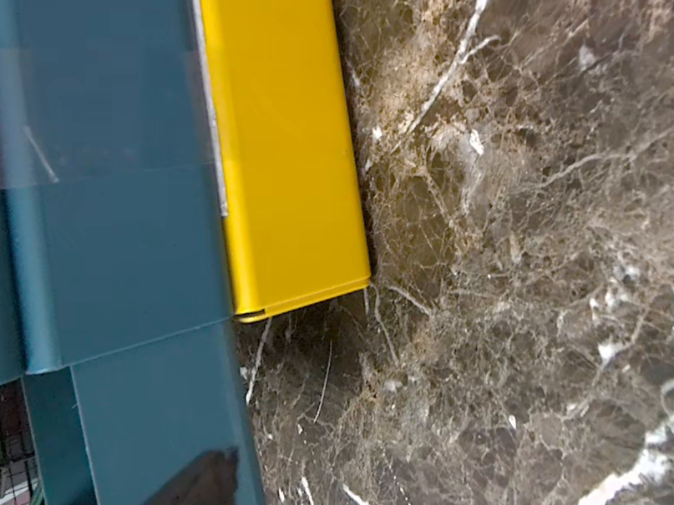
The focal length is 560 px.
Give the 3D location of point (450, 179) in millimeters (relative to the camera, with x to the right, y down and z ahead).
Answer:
(54, -32, 264)

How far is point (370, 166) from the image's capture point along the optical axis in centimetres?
31.8

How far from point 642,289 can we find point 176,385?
189mm

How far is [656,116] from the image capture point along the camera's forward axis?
168mm

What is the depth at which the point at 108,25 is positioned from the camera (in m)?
0.262

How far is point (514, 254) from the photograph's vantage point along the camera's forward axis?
237 mm

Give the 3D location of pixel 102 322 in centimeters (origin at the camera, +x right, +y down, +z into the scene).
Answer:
(-7.9, 2.1, 24.4)

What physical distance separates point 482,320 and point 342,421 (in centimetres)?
15.7

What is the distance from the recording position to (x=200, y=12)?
0.282m

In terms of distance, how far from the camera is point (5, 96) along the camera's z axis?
0.799 feet

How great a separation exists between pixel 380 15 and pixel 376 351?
0.581 feet

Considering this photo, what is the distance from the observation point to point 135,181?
0.257 meters

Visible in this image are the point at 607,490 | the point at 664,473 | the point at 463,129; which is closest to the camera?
the point at 664,473

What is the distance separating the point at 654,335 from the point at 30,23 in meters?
0.259

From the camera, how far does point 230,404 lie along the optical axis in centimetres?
27.5

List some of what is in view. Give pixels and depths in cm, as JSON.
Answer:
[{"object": "yellow lowest drawer", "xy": [276, 96], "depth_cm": 29.1}]

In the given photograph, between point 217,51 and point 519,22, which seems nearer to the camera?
point 519,22

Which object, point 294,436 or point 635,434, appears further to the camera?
point 294,436
